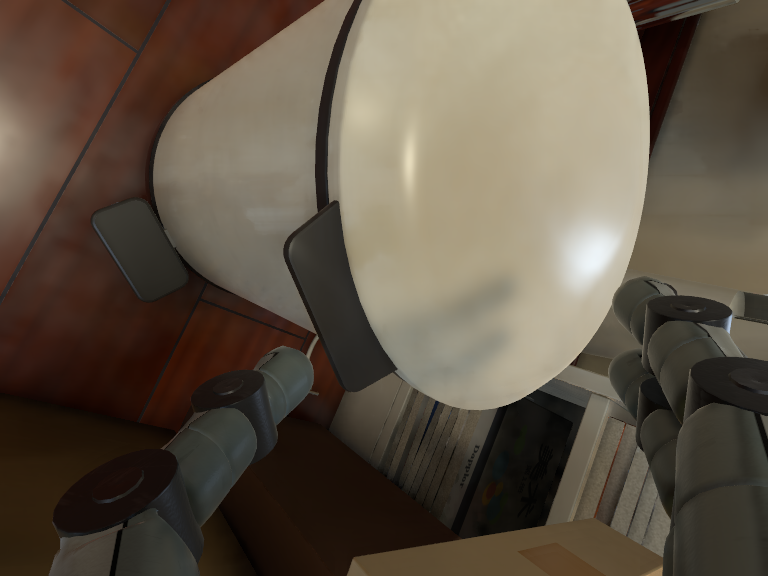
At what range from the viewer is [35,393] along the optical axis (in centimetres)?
38.6

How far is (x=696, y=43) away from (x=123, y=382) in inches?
50.95

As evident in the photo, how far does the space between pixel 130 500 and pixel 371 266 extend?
0.101 m

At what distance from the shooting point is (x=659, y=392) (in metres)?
0.104

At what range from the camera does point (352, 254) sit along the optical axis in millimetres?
151

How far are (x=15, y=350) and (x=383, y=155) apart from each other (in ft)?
1.367

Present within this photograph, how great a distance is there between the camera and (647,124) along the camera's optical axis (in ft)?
0.814

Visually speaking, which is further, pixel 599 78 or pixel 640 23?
pixel 640 23

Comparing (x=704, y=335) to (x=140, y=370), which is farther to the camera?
(x=140, y=370)

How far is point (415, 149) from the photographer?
0.142 meters

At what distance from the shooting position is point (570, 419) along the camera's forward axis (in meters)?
0.673

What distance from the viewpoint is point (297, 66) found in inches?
7.14

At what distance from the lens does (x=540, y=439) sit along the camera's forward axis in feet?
1.862

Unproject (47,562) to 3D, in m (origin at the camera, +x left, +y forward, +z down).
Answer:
(0.179, 0.219, 0.146)

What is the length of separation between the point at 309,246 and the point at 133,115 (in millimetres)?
368

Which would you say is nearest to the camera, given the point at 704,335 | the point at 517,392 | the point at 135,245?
the point at 704,335

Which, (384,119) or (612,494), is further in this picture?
(612,494)

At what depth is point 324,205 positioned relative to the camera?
15.6 centimetres

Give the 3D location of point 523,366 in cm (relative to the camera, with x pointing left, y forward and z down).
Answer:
(-7.0, 20.6, 3.9)

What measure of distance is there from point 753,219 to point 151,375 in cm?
98.5

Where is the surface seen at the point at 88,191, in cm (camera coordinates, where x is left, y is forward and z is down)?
(27.7, 38.6, -9.0)

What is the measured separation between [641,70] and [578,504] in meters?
0.342

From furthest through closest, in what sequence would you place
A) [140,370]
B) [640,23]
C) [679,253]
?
[679,253], [640,23], [140,370]
